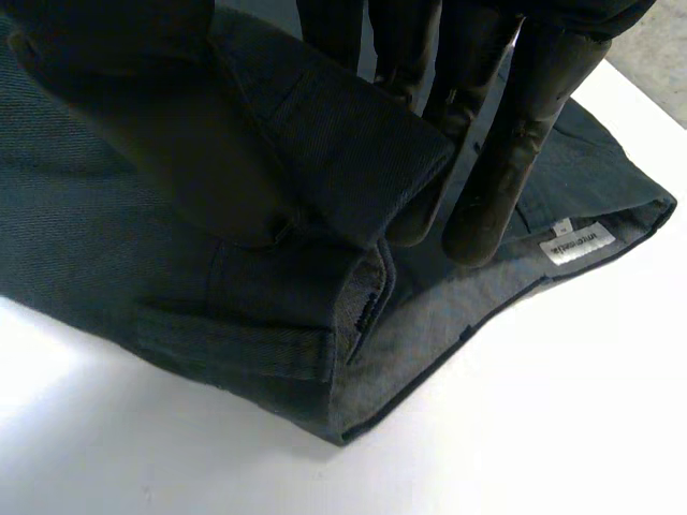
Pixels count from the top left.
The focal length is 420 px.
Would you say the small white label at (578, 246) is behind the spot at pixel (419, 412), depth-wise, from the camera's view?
Yes.
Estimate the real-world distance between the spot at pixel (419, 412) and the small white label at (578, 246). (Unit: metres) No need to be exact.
Around 0.17m.
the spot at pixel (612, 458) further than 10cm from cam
Yes.
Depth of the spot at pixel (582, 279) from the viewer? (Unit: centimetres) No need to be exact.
Around 26cm.
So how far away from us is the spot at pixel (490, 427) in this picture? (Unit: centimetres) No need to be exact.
Around 18cm.
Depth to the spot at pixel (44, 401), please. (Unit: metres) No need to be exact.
Around 0.12m.
